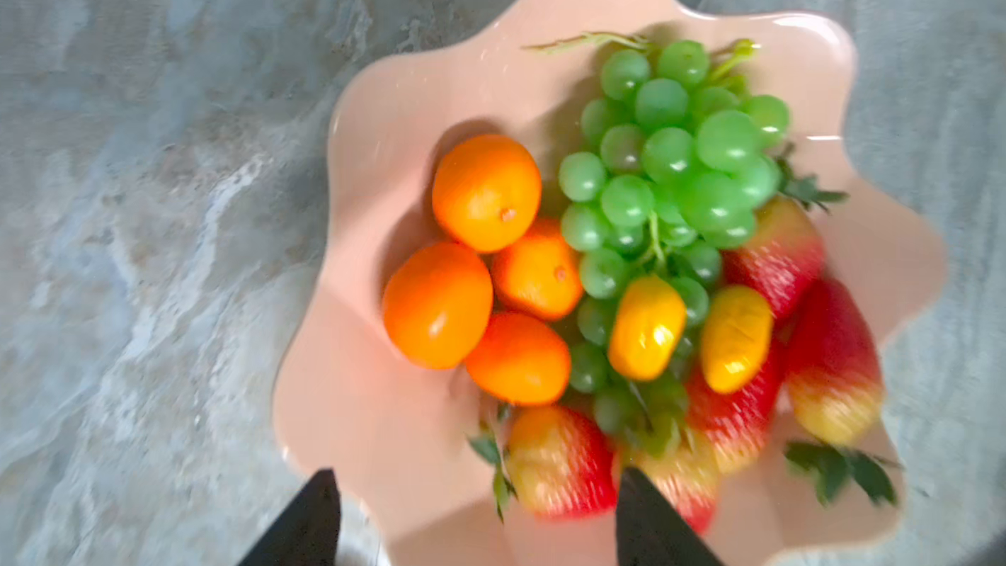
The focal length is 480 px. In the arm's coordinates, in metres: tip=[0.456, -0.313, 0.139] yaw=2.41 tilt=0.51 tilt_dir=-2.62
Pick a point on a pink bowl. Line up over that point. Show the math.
Pink bowl: pixel (377, 418)
Spot straight below the gripper: (435, 375)
Offset right in the picture ≈ -0.020 m
Offset up in the picture ≈ -0.015 m
Picture right, in the arm's axes = (cos(yaw), sin(yaw)) = (cos(2.41), sin(2.41)) = (-0.744, 0.668)
Picture up, in the arm's axes = (-sin(yaw), cos(yaw)) = (-0.668, -0.744)
Move = offset right * picture right + offset up * picture up = -0.020 * (-0.744, 0.668) + (-0.015) * (-0.668, -0.744) = (0.025, -0.002) m
Goal = tip + move = (0.456, -0.313) + (0.025, -0.002) = (0.481, -0.315) m
Distance to move = sqrt(0.025^2 + (-0.002)^2) = 0.025 m
Lined up already (within 0.02 m)? 0.025 >= 0.02, so no
